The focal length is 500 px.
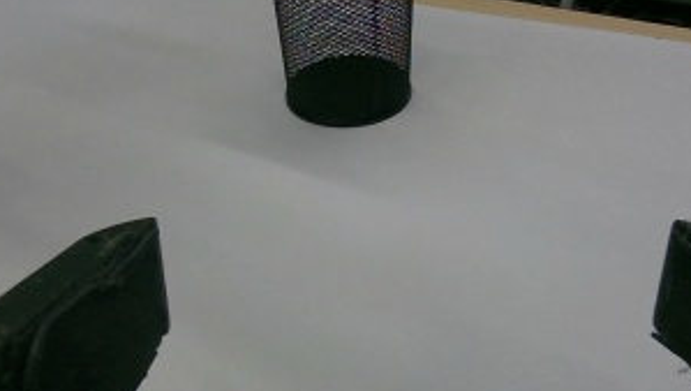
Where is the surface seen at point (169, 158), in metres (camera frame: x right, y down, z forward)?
(-0.100, -0.021, 0.292)

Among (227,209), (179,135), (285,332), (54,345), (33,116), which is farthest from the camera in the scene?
(33,116)

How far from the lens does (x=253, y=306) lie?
0.21 metres

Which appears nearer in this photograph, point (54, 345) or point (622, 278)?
point (54, 345)

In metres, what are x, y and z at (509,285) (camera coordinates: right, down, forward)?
(0.070, 0.038, 0.210)

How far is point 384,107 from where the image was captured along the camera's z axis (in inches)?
12.02

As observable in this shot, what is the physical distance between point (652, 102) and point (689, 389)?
0.20m

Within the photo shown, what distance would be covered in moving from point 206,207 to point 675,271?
0.22 metres

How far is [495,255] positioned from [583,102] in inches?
5.84

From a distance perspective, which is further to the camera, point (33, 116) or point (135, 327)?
point (33, 116)

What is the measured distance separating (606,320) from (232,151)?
210 mm

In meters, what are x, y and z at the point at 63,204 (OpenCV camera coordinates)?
(-0.147, 0.005, 0.266)

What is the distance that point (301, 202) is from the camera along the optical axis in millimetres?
257

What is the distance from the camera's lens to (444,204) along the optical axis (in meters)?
0.25

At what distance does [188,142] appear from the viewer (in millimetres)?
304

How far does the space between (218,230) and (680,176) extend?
23.8 centimetres

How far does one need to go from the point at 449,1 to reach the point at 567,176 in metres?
0.31

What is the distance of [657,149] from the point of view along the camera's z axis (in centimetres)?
27.3

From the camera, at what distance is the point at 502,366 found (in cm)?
18.2

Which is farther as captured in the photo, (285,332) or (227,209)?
(227,209)

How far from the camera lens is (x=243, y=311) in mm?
209

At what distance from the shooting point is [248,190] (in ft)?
0.88

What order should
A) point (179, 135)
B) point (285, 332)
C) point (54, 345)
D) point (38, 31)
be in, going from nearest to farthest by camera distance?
point (54, 345) → point (285, 332) → point (179, 135) → point (38, 31)
